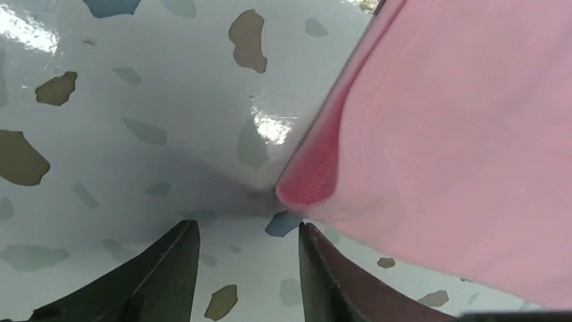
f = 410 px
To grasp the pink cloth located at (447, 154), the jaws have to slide right.
